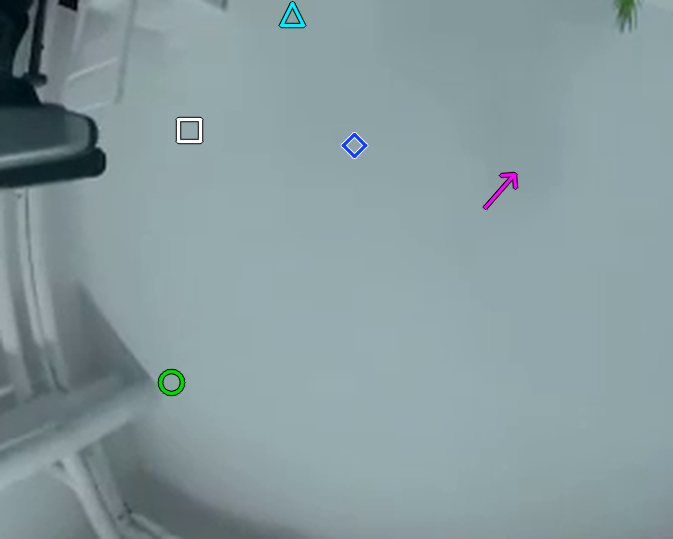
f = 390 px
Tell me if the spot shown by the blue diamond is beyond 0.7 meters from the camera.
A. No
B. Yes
B. Yes

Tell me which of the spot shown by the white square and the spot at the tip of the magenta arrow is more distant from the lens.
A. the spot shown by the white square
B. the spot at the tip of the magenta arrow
A. the spot shown by the white square

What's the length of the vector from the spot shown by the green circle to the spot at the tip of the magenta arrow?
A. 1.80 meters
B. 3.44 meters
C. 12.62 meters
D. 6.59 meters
A. 1.80 meters

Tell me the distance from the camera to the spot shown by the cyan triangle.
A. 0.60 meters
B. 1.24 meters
B. 1.24 meters

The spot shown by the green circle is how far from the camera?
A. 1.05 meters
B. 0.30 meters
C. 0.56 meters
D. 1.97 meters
D. 1.97 meters

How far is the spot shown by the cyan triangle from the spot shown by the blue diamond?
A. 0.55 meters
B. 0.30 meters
A. 0.55 meters

